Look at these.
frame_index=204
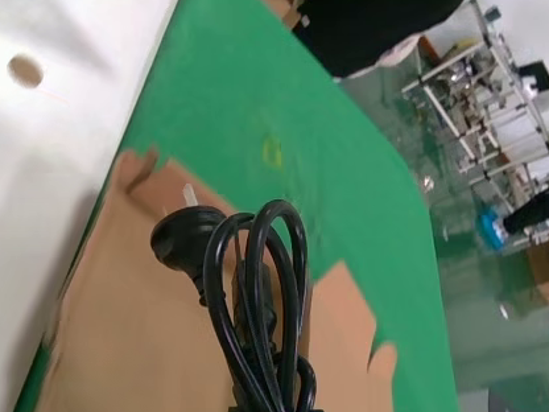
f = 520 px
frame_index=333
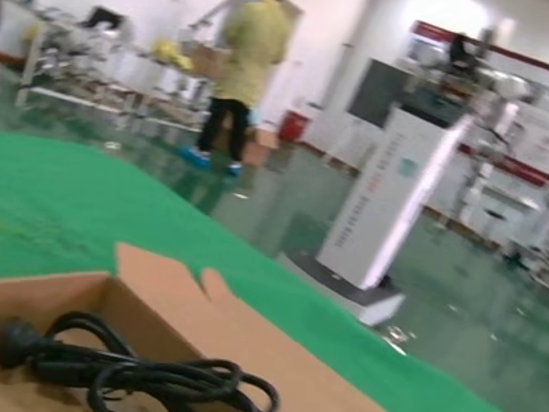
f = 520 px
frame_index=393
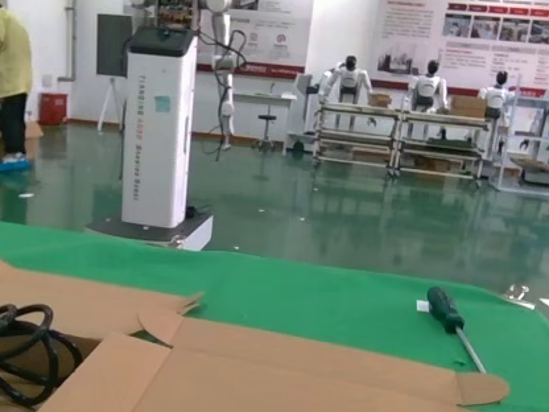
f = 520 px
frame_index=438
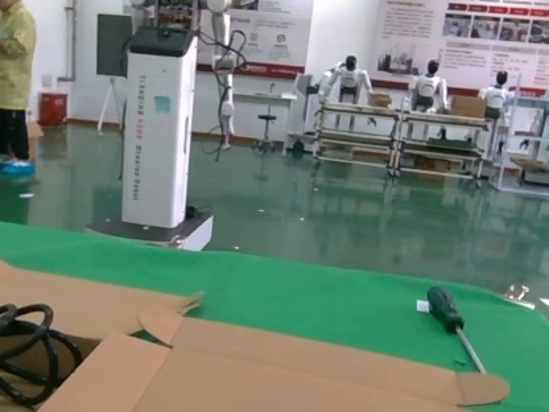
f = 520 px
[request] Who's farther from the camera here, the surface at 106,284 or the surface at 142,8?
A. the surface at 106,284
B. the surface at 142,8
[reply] B
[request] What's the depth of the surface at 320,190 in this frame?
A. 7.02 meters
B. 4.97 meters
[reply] B
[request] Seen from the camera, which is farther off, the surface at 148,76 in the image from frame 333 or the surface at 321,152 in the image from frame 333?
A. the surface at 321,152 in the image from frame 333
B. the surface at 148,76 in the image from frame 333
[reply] A
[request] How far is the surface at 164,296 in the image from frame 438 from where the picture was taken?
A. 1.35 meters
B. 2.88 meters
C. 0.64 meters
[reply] C
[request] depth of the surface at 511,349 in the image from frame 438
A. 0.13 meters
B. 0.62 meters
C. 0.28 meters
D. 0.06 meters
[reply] B
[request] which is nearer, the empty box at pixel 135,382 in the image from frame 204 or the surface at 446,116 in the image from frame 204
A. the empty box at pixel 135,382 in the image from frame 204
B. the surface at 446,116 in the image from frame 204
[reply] A
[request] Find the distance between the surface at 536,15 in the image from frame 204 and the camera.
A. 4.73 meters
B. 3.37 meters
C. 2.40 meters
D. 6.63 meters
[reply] A
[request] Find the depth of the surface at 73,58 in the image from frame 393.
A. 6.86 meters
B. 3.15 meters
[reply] A
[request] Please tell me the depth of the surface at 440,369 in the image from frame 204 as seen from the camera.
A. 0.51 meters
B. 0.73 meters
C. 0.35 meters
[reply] B
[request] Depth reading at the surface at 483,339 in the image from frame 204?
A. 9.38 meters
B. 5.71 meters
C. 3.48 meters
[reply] C
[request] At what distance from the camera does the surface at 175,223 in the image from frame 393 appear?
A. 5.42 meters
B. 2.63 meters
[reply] B
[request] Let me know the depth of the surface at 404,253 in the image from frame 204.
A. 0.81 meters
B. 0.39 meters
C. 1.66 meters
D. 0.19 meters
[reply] A
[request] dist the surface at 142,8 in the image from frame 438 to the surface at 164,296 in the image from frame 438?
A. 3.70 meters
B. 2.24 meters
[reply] B
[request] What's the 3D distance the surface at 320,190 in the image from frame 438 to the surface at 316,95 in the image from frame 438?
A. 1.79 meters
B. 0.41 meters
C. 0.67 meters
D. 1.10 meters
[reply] A
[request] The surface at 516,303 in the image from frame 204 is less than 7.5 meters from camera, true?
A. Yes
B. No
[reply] A
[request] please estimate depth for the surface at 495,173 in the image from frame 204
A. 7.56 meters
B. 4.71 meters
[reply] B
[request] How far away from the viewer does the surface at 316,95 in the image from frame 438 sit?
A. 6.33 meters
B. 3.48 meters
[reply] A
